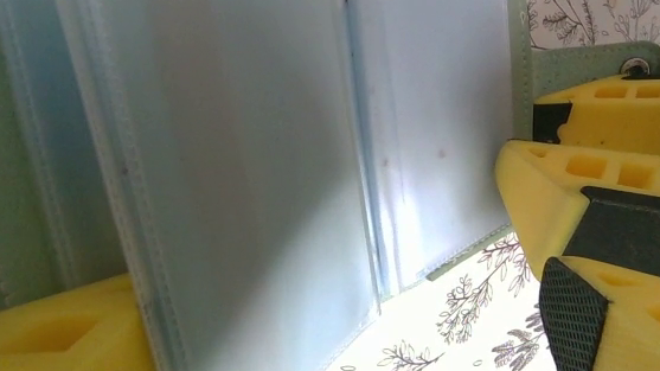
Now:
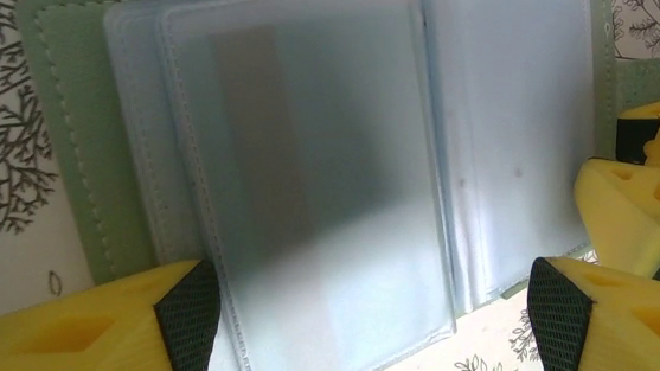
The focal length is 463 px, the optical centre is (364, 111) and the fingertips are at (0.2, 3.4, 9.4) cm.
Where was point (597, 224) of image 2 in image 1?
[516, 202]
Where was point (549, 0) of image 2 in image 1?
out of view
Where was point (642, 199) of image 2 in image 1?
[556, 174]
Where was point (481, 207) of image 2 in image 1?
[406, 188]
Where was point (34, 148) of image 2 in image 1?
out of view
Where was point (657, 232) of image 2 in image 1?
[568, 203]
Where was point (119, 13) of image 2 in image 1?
out of view
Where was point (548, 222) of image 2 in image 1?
[470, 202]
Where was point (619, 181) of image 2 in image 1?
[535, 159]
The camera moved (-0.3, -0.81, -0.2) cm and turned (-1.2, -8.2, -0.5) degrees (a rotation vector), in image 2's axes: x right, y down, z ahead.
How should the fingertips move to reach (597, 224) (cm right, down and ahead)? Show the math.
Same point in image 1: (516, 202)
Lens distortion: small
Without the rotation = (516, 202) rotated by (1.2, 8.2, 0.5) degrees = (592, 199)
Shift in y = 199 - 224 = -25 px
Pixels from centre = 199 - 111 = 88 px
Depth = (focal length * move down - pixels from centre * move ahead) / shift = (463 * (-0.81) - 88 * (-0.2)) / (-25) = (-375.03 - (-17.6)) / (-25) = -357.43 / (-25) = 14.3 cm
Right of the camera = (x - centre x) * depth / focal length = (597 - 364) * 14.3 / 463 = 7.2 cm
Down from the camera = (y - centre y) * depth / focal length = (224 - 111) * 14.3 / 463 = 3.5 cm
Offset = (right, down, depth) - fingertips = (7.2, 3.5, 14.3) - (0.2, 3.4, 9.4) = (7.0, 0.1, 4.9) cm
Would the fingertips close on that exact spot? no
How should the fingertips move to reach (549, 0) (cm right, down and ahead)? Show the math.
Same point in image 1: out of view, so can't triangulate
Depth by eye ~ 13.5 cm
Right of the camera = (x - centre x) * depth / focal length = (549 - 364) * 13.5 / 463 = 5.4 cm
Down from the camera = (y - centre y) * depth / focal length = (0 - 111) * 13.5 / 463 = -3.2 cm
Offset = (right, down, depth) - fingertips = (5.4, -3.2, 13.5) - (0.2, 3.4, 9.4) = (5.2, -6.6, 4.1) cm
Would the fingertips close on that exact spot? no
